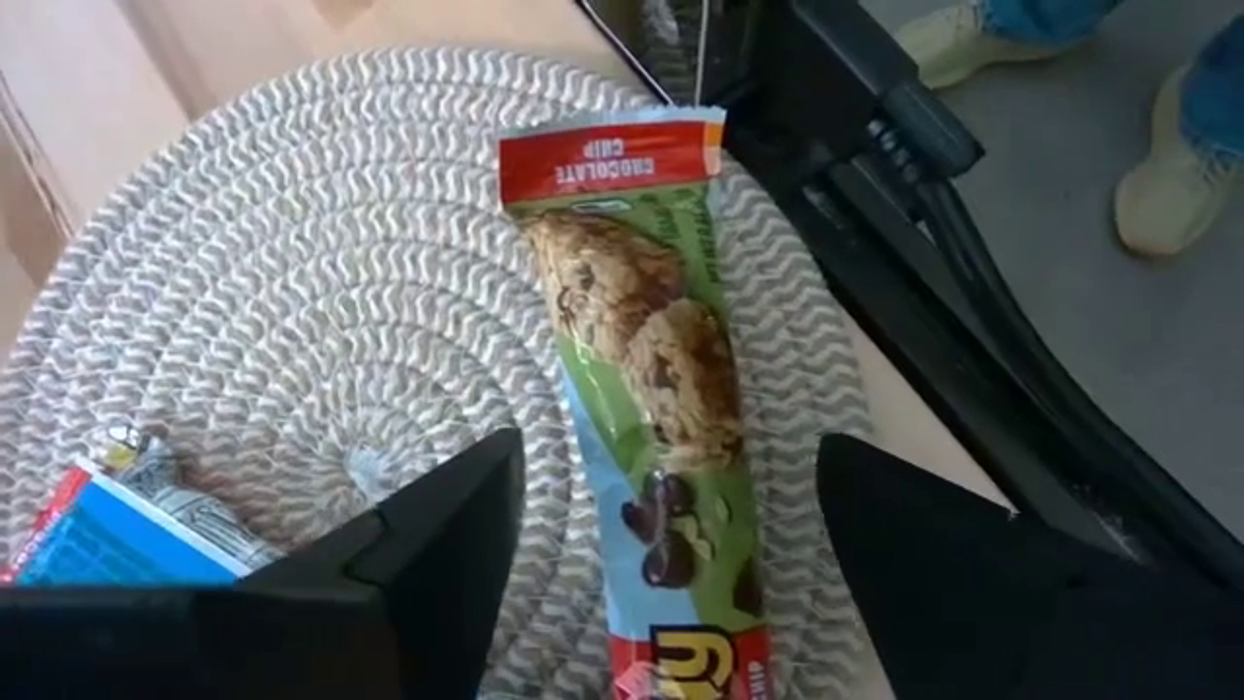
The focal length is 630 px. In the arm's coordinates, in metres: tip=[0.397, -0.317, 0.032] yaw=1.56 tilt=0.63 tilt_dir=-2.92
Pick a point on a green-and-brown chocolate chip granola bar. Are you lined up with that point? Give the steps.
Green-and-brown chocolate chip granola bar: pixel (650, 370)
Going straight down, the gripper lands at: (685, 465)
Gap right in the picture ≈ -0.005 m
Gap up in the picture ≈ 0.015 m
Picture right, in the arm's axes = (cos(yaw), sin(yaw)) = (cos(1.56), sin(1.56)) = (0.011, 1.000)
Picture up, in the arm's axes = (-sin(yaw), cos(yaw)) = (-1.000, 0.011)
Move = gap right · picture right + gap up · picture up = -0.005 · (0.011, 1.000) + 0.015 · (-1.000, 0.011) = (-0.015, -0.005) m
Goal = tip + move = (0.397, -0.317) + (-0.015, -0.005) = (0.382, -0.322) m
Distance to move = √((-0.015)² + (-0.005)²) = 0.016 m
Lined up (within 0.02 m)? 0.016 < 0.02, so yes
